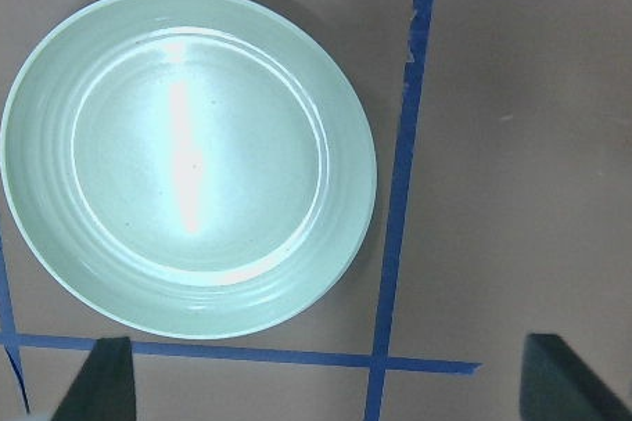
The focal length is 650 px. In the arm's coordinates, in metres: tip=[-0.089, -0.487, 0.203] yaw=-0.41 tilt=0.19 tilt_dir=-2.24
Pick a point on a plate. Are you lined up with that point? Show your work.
Plate: pixel (190, 164)
Where the gripper would land: (326, 128)
Error right in the image ≈ -0.074 m
Error up in the image ≈ -0.022 m
Image right, in the arm's axes = (cos(yaw), sin(yaw)) = (cos(-0.41), sin(-0.41)) = (0.917, -0.399)
Image up, in the arm's axes = (-sin(yaw), cos(yaw)) = (0.399, 0.917)
Move = error right × image right + error up × image up = -0.074 × (0.917, -0.399) + (-0.022) × (0.399, 0.917) = (-0.077, 0.009) m
New position = tip + move = (-0.089, -0.487) + (-0.077, 0.009) = (-0.166, -0.478) m
Length of the move = √((-0.077)² + 0.009²) = 0.078 m
Lined up (within 0.02 m)? 0.078 ≥ 0.02, so no
